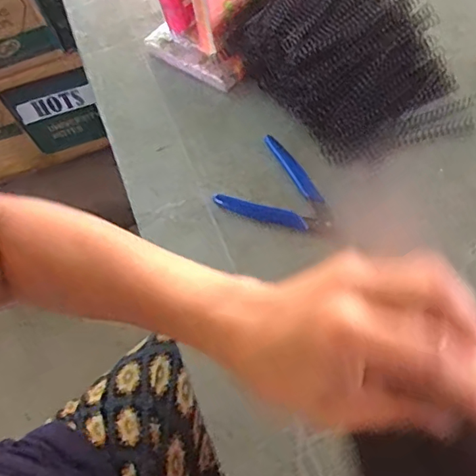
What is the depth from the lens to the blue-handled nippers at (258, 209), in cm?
47.0
